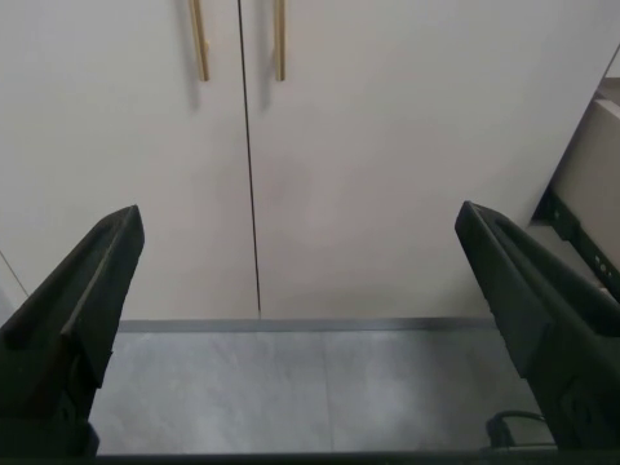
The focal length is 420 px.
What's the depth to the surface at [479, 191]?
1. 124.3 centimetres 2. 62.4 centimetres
2.
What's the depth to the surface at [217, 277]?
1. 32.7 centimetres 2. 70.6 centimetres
2.
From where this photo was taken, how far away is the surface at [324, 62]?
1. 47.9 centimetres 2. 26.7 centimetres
1.
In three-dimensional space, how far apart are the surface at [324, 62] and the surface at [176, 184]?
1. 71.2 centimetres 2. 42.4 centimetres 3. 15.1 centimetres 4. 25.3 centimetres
4.
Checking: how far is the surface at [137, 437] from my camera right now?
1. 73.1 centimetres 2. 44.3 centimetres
1.
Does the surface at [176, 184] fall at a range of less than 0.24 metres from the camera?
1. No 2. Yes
1.
